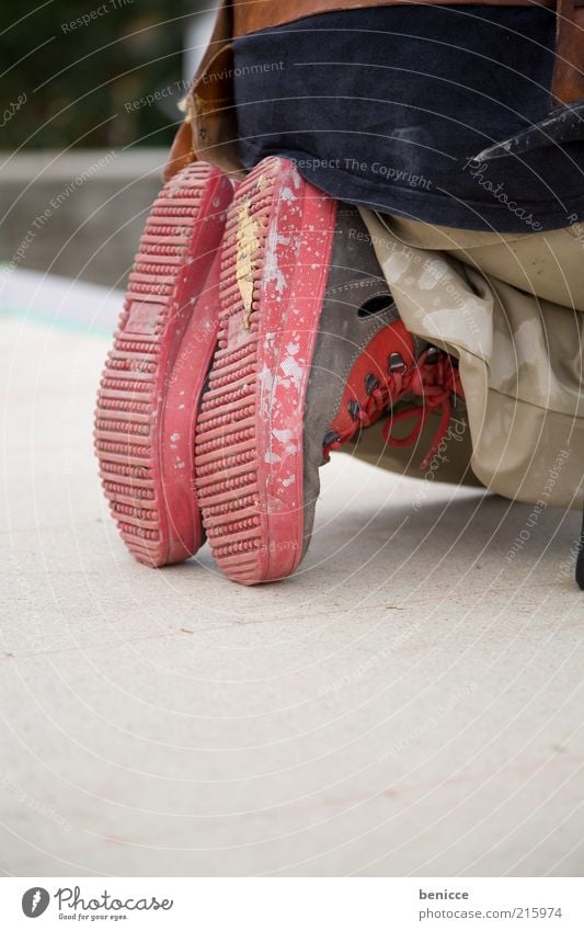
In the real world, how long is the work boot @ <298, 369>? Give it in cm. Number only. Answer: 28.0
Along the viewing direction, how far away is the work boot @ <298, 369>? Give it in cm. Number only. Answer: 126.2
